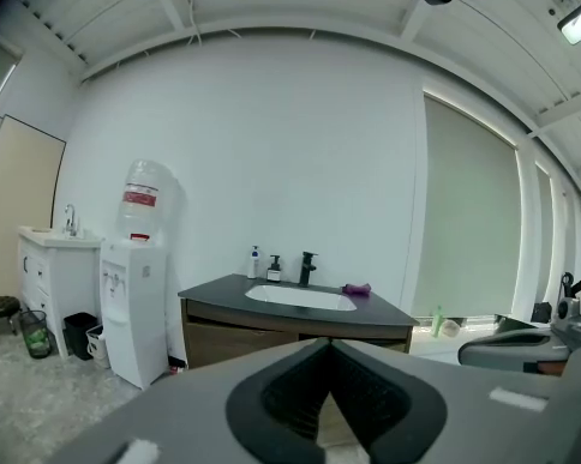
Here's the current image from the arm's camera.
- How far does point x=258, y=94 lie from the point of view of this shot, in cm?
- 109.4cm.
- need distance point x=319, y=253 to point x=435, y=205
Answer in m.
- Roughly 0.949m in a straight line.
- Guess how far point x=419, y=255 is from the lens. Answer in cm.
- 91.2cm, roughly.
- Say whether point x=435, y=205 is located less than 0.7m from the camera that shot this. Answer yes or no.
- no
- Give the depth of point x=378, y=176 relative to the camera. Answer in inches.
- 38.4in, roughly.
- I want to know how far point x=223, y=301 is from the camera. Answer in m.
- Around 0.546m.
